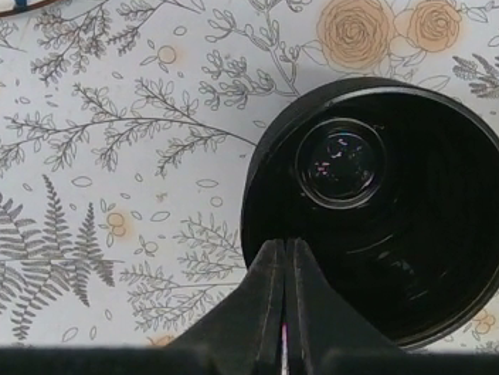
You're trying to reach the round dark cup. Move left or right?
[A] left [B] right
[B] right
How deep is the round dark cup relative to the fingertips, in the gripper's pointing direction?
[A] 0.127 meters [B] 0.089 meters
[B] 0.089 meters
